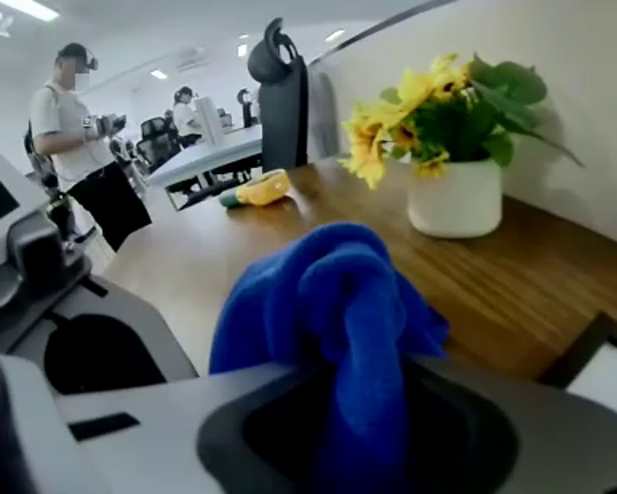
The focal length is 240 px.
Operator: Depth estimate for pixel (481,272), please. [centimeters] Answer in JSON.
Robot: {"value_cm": 17.0}
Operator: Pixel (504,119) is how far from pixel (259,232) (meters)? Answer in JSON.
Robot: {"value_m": 0.318}
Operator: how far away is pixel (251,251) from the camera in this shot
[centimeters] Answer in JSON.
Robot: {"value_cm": 31.0}
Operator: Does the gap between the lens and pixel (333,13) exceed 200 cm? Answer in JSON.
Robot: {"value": true}
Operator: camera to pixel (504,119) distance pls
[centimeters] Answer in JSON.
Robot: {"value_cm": 13.6}
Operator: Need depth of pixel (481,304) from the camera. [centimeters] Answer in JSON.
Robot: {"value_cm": 14.8}
